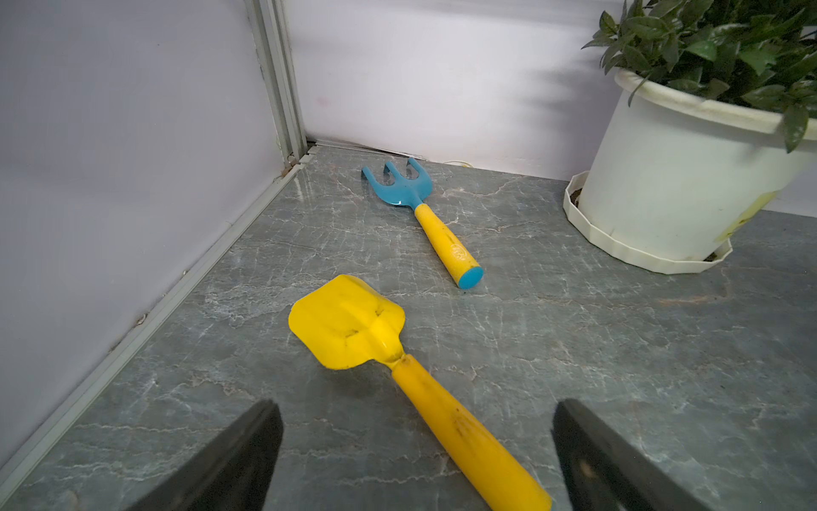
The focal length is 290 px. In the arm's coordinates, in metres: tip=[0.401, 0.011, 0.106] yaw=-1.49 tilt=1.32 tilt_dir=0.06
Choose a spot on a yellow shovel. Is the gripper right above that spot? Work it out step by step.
Yellow shovel: at (347, 323)
Going straight down, the gripper lands at: (402, 488)
Gap right in the image ≈ -0.041 m
Gap up in the image ≈ 0.082 m
Image right, in the arm's axes = (cos(yaw), sin(yaw)) = (cos(-1.49), sin(-1.49)) = (0.081, -0.997)
Image up, in the arm's axes = (-sin(yaw), cos(yaw)) = (0.997, 0.081)
Move = gap right × image right + gap up × image up = -0.041 × (0.081, -0.997) + 0.082 × (0.997, 0.081) = (0.078, 0.048) m
Target = tip + move = (0.401, 0.011) + (0.078, 0.048) = (0.479, 0.059) m
Distance to move = √(0.078² + 0.048²) = 0.092 m
Lined up (within 0.02 m)? 0.092 ≥ 0.02, so no
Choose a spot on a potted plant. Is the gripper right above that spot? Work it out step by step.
Potted plant: at (710, 137)
Going straight down, the gripper lands at: (402, 488)
Gap right in the image ≈ 0.215 m
Gap up in the image ≈ 0.167 m
Image right, in the arm's axes = (cos(yaw), sin(yaw)) = (cos(-1.49), sin(-1.49)) = (0.081, -0.997)
Image up, in the arm's axes = (-sin(yaw), cos(yaw)) = (0.997, 0.081)
Move = gap right × image right + gap up × image up = 0.215 × (0.081, -0.997) + 0.167 × (0.997, 0.081) = (0.184, -0.201) m
Target = tip + move = (0.401, 0.011) + (0.184, -0.201) = (0.585, -0.190) m
Distance to move = √(0.184² + (-0.201)²) = 0.273 m
Lined up (within 0.02 m)? 0.273 ≥ 0.02, so no
